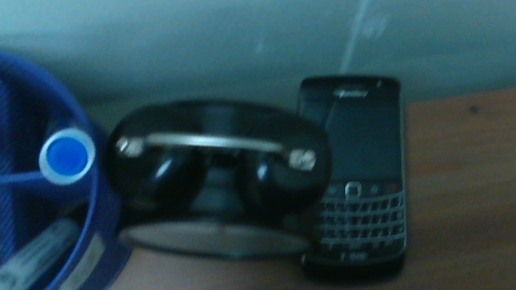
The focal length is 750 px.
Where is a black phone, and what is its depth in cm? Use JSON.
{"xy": [358, 111], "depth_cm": 42.0}
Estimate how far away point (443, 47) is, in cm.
45.2
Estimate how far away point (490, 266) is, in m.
0.431
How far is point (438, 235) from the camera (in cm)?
42.9
